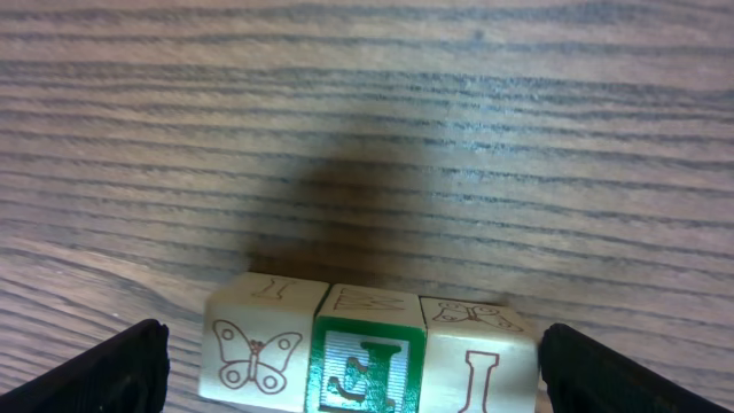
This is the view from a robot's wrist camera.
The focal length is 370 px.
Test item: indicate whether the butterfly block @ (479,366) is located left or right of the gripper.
right
